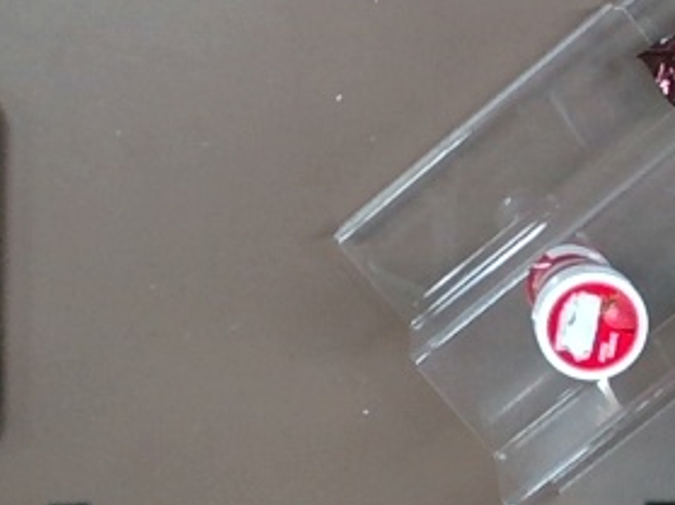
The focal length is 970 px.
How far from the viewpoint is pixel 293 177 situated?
1.996 ft

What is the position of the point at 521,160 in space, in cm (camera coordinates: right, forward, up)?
(11.4, 58.6, 5.7)

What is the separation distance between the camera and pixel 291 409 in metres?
0.637

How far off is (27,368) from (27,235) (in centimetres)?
8.8

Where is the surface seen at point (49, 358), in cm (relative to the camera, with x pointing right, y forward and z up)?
(-18.5, 65.3, -6.8)

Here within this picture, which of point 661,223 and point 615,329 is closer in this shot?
point 615,329

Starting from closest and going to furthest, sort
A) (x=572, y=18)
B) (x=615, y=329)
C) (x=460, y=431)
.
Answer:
(x=615, y=329) → (x=572, y=18) → (x=460, y=431)

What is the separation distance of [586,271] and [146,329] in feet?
1.062

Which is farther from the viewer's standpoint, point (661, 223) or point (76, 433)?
point (76, 433)

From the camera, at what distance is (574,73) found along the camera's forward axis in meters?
0.572

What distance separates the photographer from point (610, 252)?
58.9 centimetres

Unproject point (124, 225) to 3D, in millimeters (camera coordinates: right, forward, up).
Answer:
(-135, 629, 18)

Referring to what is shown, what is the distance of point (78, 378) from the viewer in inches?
25.70

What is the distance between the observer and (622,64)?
56.7 cm

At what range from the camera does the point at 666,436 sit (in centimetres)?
51.9

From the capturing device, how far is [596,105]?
57.4cm

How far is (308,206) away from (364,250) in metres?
0.045

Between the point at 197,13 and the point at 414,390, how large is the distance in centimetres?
27.5

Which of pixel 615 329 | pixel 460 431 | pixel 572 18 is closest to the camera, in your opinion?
pixel 615 329

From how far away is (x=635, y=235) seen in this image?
0.585 meters

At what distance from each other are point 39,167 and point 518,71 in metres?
0.308

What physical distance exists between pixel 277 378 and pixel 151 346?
0.275 ft
